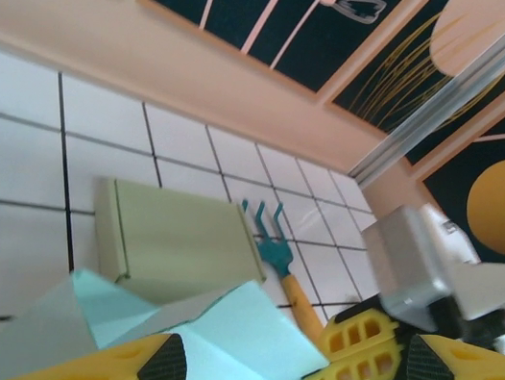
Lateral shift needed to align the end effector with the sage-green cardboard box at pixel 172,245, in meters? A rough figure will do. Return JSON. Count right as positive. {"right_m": -0.11}
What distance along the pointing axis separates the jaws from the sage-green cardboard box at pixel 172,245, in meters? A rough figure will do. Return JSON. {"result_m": 0.22}
